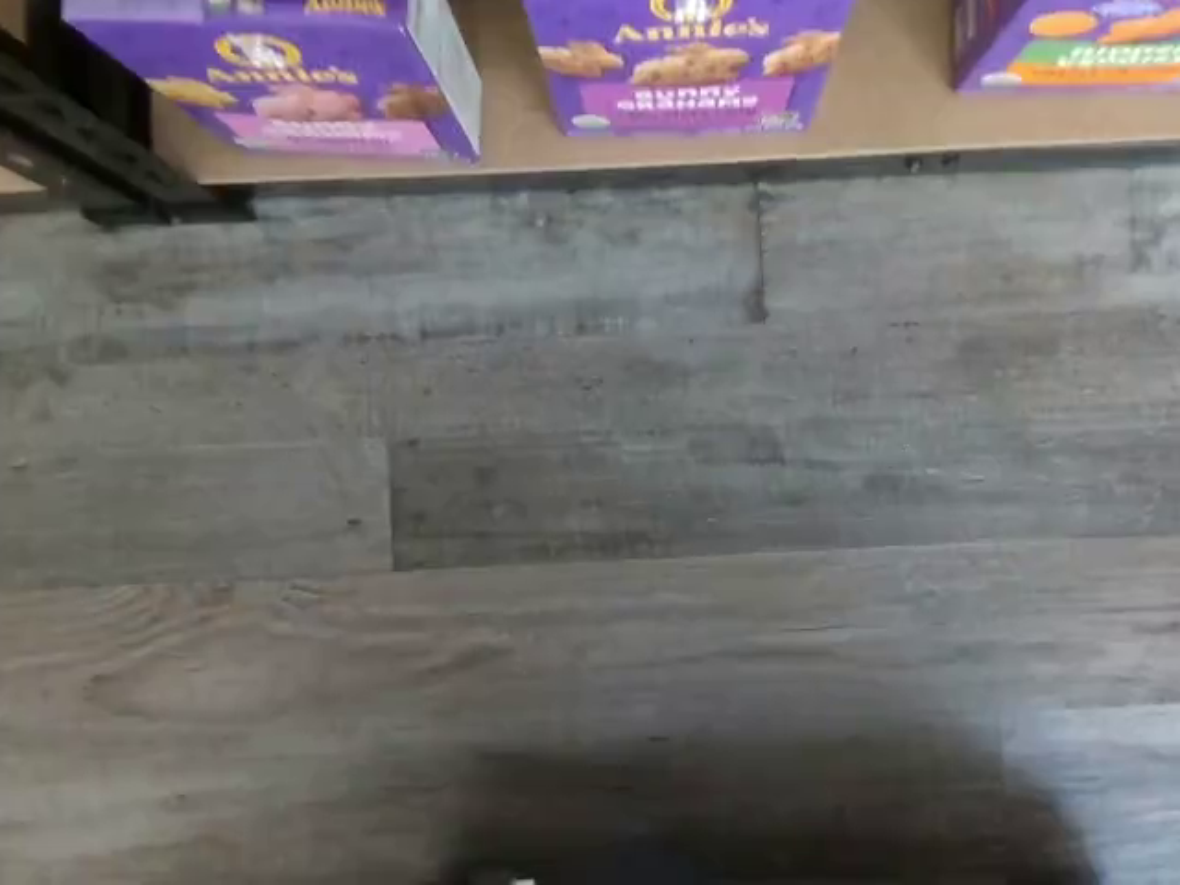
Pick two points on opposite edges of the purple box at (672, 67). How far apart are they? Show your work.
Physical span ≈ 13.5 cm
Opposite edges: (544, 67), (828, 67)
Span in pixels = 828 - 544 = 284 px
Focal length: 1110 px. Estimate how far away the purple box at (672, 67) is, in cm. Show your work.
Depth = focal length × physical span / span in pixels = 1110 × 13.5 / 284 = 52.8 cm
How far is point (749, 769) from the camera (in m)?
0.677
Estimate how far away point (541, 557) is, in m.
0.691
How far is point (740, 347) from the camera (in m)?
0.691
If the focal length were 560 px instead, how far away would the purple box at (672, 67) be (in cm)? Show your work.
Depth = focal length × physical span / span in pixels = 560 × 13.5 / 284 = 26.6 cm
